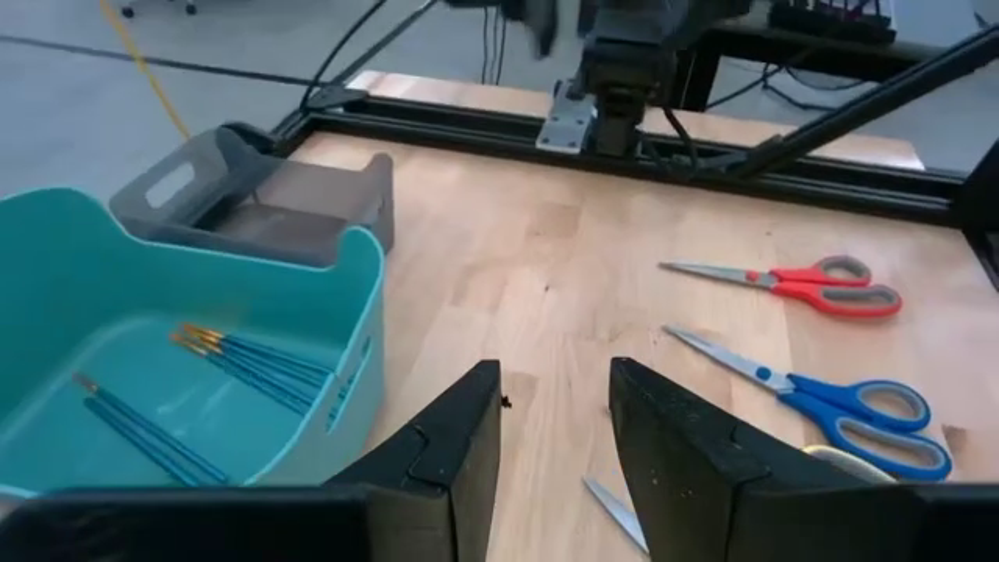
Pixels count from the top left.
Sideways distance, fingertips to the thin brush located at <102, 395>?
A. right: 30 cm
B. left: 30 cm
Answer: B
fingertips to the thin brush located at <102, 395>, forward component along the tool axis only?
A. 6 cm
B. 21 cm
C. 12 cm
Answer: B
